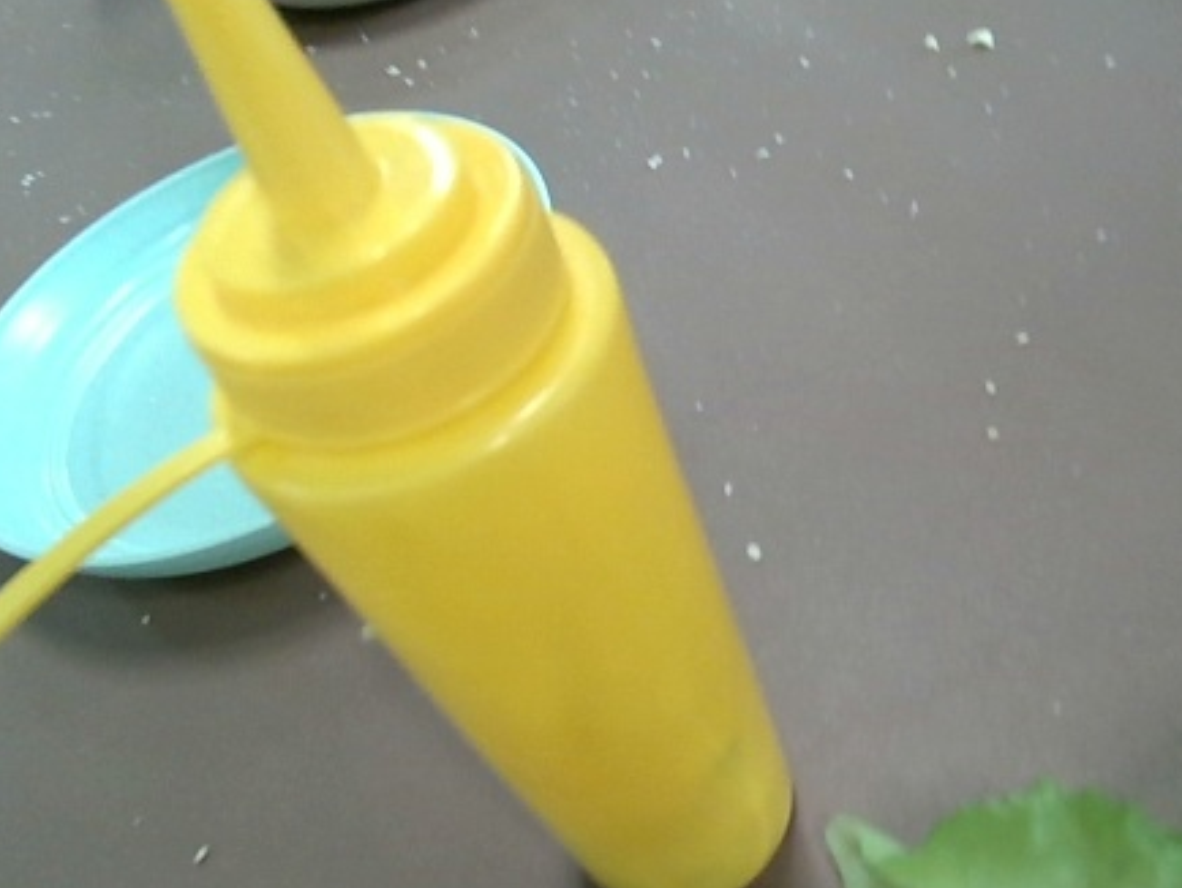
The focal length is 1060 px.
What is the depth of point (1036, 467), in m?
0.259
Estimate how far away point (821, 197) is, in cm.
33.8
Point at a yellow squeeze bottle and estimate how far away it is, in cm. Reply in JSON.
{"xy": [439, 412], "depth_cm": 10.1}
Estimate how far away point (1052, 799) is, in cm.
18.4
